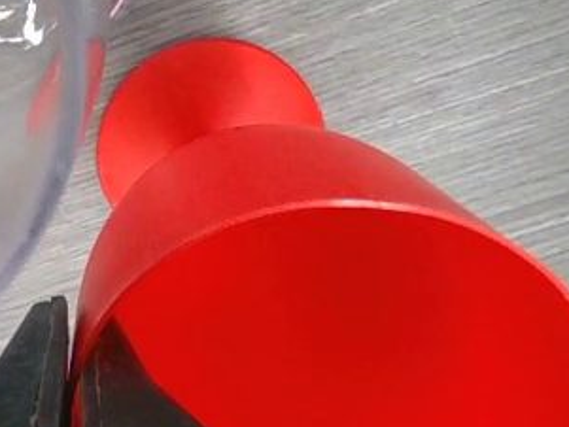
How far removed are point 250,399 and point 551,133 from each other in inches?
6.64

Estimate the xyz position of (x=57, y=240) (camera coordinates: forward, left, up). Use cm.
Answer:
(27.7, 7.9, -0.9)

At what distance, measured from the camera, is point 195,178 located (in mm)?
132

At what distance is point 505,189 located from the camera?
11.73 inches

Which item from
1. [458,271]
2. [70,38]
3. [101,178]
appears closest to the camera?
[458,271]

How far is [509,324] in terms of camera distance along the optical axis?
148mm

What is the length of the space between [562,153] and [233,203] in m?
0.208

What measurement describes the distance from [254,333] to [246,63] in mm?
116

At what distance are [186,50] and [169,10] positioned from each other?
14mm

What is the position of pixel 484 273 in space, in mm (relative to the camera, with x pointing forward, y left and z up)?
(150, -33, -10)

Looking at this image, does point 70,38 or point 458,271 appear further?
point 70,38

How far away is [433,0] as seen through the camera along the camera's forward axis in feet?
0.891

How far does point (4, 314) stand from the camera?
0.928 ft

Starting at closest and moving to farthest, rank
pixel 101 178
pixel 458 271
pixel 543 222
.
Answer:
pixel 458 271
pixel 101 178
pixel 543 222

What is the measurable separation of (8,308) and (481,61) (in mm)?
179

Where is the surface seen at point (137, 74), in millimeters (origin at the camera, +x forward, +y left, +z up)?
(254, 46, 44)

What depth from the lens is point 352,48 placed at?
272mm

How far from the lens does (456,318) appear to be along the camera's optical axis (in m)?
0.156

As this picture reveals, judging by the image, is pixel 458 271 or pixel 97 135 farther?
pixel 97 135

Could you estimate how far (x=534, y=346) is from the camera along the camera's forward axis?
14.4cm

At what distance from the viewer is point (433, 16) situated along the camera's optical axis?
0.274 meters

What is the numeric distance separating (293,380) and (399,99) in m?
0.138
